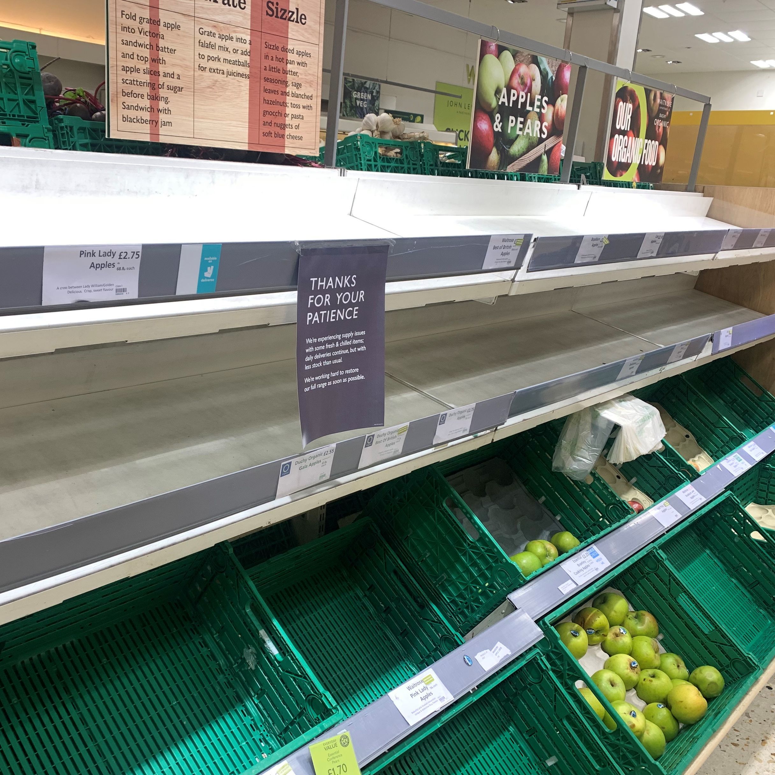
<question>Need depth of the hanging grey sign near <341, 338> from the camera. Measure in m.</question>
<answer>1.40 metres.</answer>
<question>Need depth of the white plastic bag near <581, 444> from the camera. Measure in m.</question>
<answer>2.36 metres.</answer>
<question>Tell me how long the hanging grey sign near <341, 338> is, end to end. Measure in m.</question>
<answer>0.29 metres.</answer>
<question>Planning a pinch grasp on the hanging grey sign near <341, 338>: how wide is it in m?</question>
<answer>0.14 metres.</answer>
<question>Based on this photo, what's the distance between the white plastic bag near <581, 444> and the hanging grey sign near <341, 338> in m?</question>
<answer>1.17 metres.</answer>
